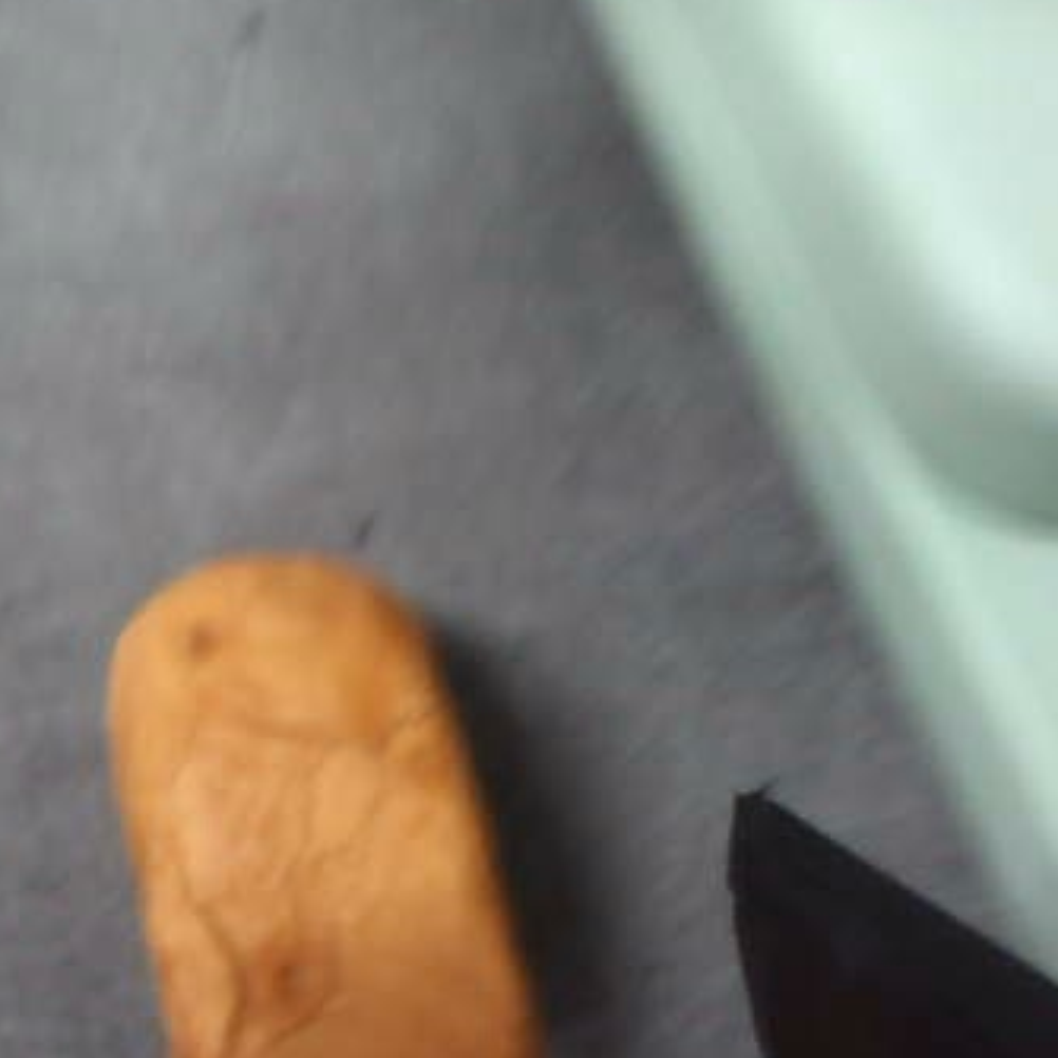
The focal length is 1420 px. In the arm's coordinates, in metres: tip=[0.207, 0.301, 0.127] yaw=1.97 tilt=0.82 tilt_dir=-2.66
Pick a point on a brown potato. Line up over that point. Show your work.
Brown potato: at (356, 1040)
Where the gripper would land: (385, 936)
Gap right in the picture ≈ -0.004 m
Gap up in the picture ≈ -0.011 m
Picture right, in the arm's axes = (cos(yaw), sin(yaw)) = (cos(1.97), sin(1.97)) = (-0.389, 0.921)
Picture up, in the arm's axes = (-sin(yaw), cos(yaw)) = (-0.921, -0.389)
Move = gap right · picture right + gap up · picture up = -0.004 · (-0.389, 0.921) + (-0.011) · (-0.921, -0.389) = (0.012, 0.001) m
New position = tip + move = (0.207, 0.301) + (0.012, 0.001) = (0.219, 0.302) m
Distance to move = √(0.012² + 0.001²) = 0.012 m
Already lined up (within 0.02 m)? 0.012 < 0.02, so yes
